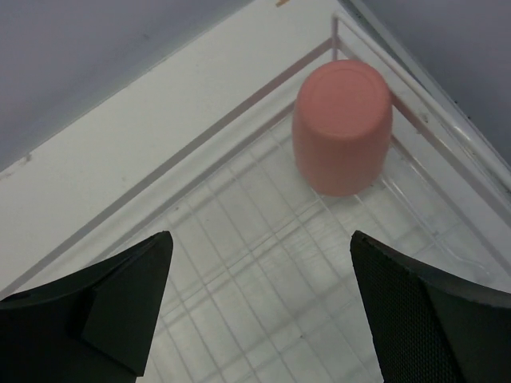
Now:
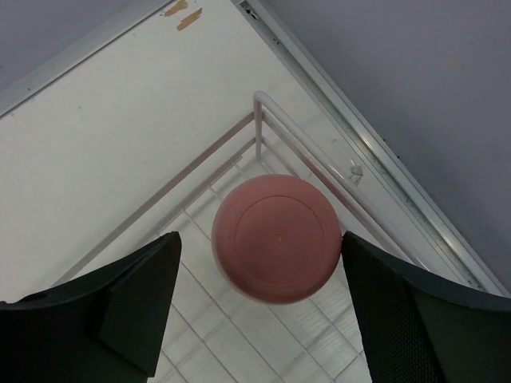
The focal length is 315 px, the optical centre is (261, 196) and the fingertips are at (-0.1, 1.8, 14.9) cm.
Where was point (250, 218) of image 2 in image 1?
[319, 93]
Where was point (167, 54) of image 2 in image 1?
[267, 25]
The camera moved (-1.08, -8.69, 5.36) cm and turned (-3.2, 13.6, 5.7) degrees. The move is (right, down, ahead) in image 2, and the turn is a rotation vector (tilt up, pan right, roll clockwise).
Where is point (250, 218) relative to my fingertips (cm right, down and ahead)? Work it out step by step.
Match in image 1: (319, 93)
Lens distortion: small
Corrected for the turn = (319, 93) rotated by (3.2, -13.6, -5.7) degrees = (233, 73)
Parallax in y = 73 - 218 = -145 px
Pixels from centre = 73 - 196 = -123 px
Depth = (focal length * move down - pixels from centre * move ahead) / parallax = (315 * (-8.69) - (-123) * 5.36) / (-145) = (-2737.35 - (-659.28)) / (-145) = -2078.07 / (-145) = 14.3 cm
Right of the camera = (x - centre x) * depth / focal length = (250 - 261) * 14.3 / 315 = -0.5 cm
Down from the camera = (y - centre y) * depth / focal length = (218 - 196) * 14.3 / 315 = 1.0 cm
Offset = (right, down, depth) - fingertips = (-0.5, 1.0, 14.3) - (-0.1, 1.8, 14.9) = (-0.4, -0.8, -0.6) cm
Between the fingers? yes
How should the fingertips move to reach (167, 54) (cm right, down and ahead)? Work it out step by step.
Match in image 1: (267, 25)
Lens distortion: small
Corrected for the turn = (267, 25) rotated by (3.2, -13.6, -5.7) degrees = (171, 0)
Parallax in y = 0 - 54 = -54 px
Pixels from centre = 0 - 196 = -196 px
Depth = (focal length * move down - pixels from centre * move ahead) / parallax = (315 * (-8.69) - (-196) * 5.36) / (-54) = (-2737.35 - (-1050.56)) / (-54) = -1686.79 / (-54) = 31.2 cm
Right of the camera ~ -9.5 cm
Down from the camera ~ -14.2 cm
Offset = (right, down, depth) - fingertips = (-9.5, -14.2, 31.2) - (-0.1, 1.8, 14.9) = (-9.4, -16.0, 16.3) cm
Between the fingers? no
